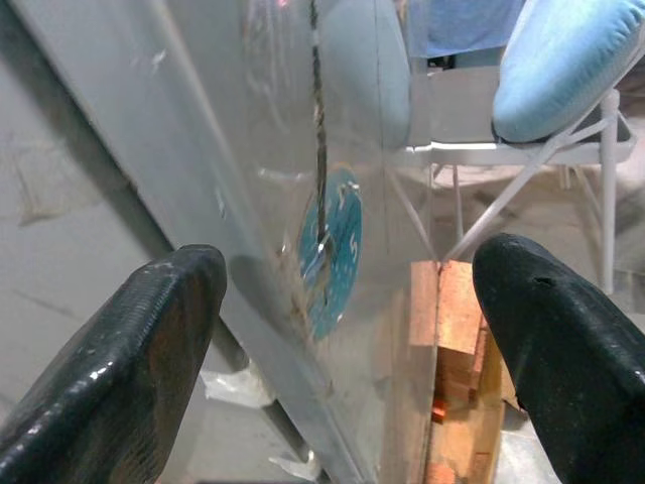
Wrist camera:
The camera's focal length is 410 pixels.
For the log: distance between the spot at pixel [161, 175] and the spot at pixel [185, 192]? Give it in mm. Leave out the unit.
8
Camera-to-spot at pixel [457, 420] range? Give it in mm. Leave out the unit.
805
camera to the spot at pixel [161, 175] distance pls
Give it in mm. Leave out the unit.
107
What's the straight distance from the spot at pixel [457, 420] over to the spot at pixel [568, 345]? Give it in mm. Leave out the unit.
838
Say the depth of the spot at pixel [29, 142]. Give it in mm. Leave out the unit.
112
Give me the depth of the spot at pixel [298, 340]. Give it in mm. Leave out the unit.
145
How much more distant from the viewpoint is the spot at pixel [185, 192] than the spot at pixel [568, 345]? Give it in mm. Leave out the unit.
41
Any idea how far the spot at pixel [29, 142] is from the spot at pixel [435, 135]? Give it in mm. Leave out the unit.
768
